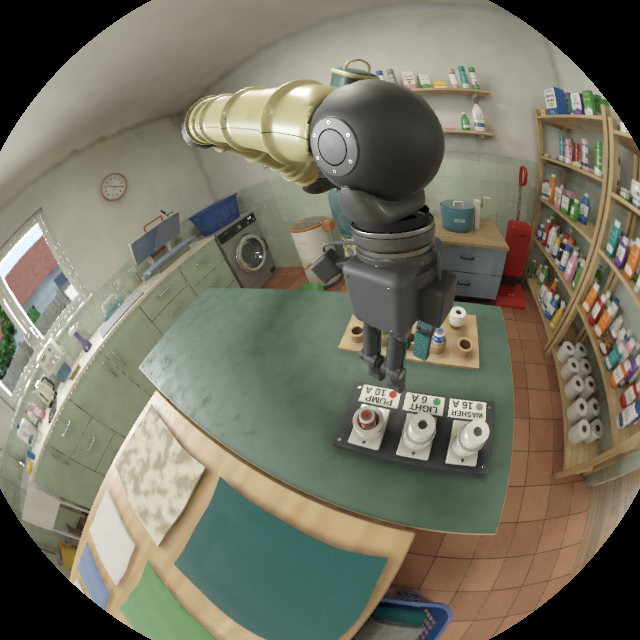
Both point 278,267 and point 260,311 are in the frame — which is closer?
point 260,311

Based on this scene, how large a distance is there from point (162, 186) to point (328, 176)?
105.58 inches

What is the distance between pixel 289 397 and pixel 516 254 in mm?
1835

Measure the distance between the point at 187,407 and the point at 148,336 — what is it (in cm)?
137.2

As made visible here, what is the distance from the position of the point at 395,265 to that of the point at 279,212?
2371mm

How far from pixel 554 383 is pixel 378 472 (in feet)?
5.04

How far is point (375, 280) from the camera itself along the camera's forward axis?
14.2 centimetres

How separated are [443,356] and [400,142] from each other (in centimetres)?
37.9

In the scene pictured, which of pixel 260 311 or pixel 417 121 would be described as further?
pixel 260 311

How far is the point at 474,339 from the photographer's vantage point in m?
0.36

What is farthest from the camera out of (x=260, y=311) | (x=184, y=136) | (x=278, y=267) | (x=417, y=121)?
(x=278, y=267)

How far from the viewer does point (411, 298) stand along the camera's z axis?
0.14m

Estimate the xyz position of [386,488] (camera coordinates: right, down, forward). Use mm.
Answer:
(97, 246, 241)

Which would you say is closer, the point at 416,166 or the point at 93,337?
the point at 416,166

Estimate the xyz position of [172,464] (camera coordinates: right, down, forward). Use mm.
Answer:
(-312, 305, 314)

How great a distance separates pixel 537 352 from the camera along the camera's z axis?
0.97 metres

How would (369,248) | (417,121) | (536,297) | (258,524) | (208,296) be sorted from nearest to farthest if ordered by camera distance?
1. (417,121)
2. (369,248)
3. (258,524)
4. (208,296)
5. (536,297)

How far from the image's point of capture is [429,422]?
0.739 ft

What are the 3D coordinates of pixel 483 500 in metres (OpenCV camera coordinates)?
(0.235, 0.259, 0.171)

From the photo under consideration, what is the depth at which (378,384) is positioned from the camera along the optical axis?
375 millimetres

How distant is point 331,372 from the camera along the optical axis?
423 millimetres

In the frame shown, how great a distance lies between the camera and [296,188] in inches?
73.63

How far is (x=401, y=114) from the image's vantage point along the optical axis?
6.5cm
